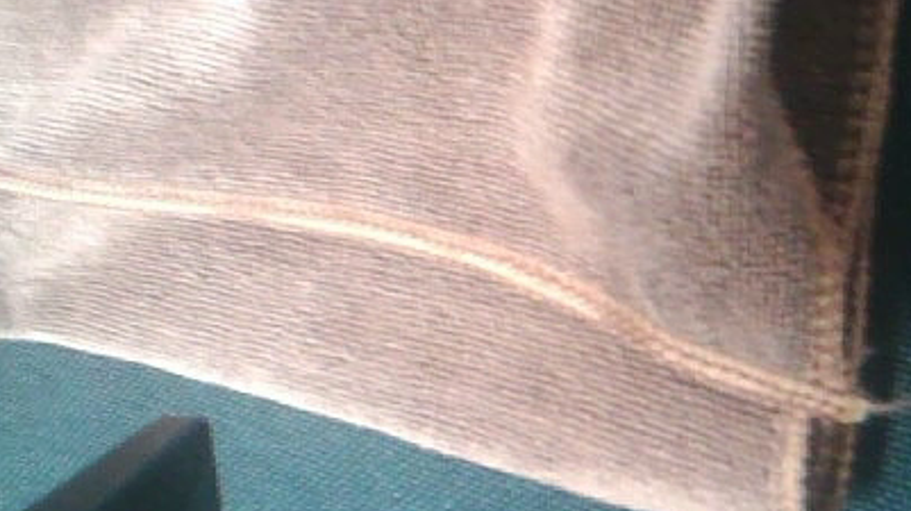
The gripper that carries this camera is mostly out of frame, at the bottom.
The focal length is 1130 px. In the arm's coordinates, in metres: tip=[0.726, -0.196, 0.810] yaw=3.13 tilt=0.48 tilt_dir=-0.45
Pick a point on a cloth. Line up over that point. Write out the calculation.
Cloth: pixel (382, 64)
Where the gripper would land: (781, 322)
Offset right in the image ≈ -0.066 m
Offset up in the image ≈ 0.040 m
Image right, in the arm's axes = (cos(yaw), sin(yaw)) = (cos(3.13), sin(3.13)) = (-1.000, 0.012)
Image up, in the arm's axes = (-sin(yaw), cos(yaw)) = (-0.012, -1.000)
Move = offset right × image right + offset up × image up = -0.066 × (-1.000, 0.012) + 0.040 × (-0.012, -1.000) = (0.066, -0.041) m
New position = tip + move = (0.726, -0.196) + (0.066, -0.041) = (0.792, -0.237) m
Distance to move = √(0.066² + (-0.041)²) = 0.078 m
Lined up before moving (within 0.02 m)? 0.078 ≥ 0.02, so no
